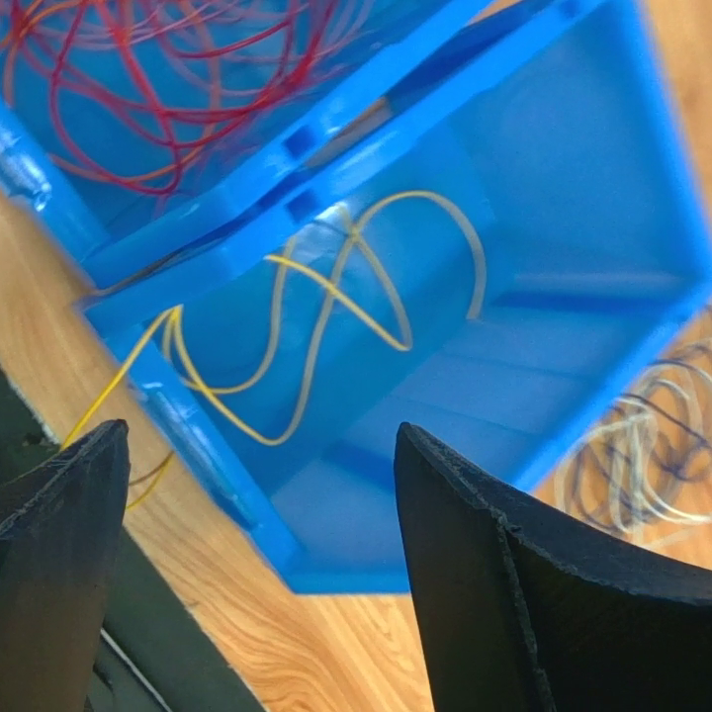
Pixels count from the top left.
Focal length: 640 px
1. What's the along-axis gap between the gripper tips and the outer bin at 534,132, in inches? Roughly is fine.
8
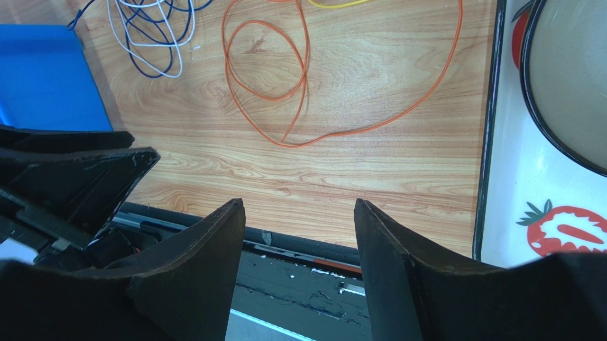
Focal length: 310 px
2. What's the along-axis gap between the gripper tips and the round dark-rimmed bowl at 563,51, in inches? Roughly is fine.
2
